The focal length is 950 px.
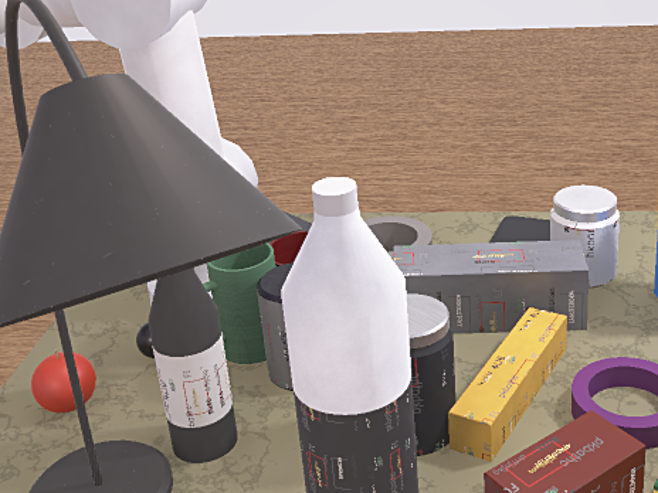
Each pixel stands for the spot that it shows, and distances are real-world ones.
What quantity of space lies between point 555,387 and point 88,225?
2.139 ft

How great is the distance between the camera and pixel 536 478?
28.37 inches

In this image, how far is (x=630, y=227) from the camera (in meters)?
1.198

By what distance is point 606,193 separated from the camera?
106.5 cm

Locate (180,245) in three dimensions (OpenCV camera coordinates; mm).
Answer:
(-56, -1, 369)

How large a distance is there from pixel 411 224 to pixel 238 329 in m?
0.275

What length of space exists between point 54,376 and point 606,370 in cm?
52.8

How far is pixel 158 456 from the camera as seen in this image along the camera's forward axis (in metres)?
0.872

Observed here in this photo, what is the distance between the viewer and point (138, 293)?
1168 mm

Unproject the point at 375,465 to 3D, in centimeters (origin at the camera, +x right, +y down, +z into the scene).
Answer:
(3.4, 15.8, 69.8)

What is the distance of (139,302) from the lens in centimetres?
115.0

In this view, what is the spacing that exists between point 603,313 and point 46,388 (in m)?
0.579

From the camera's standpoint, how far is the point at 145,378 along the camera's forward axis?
1.011 m

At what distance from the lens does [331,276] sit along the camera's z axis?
63.9 centimetres

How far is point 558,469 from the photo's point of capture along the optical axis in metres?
0.726

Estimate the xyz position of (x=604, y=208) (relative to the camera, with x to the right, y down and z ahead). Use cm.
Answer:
(30.6, -4.1, 103.3)
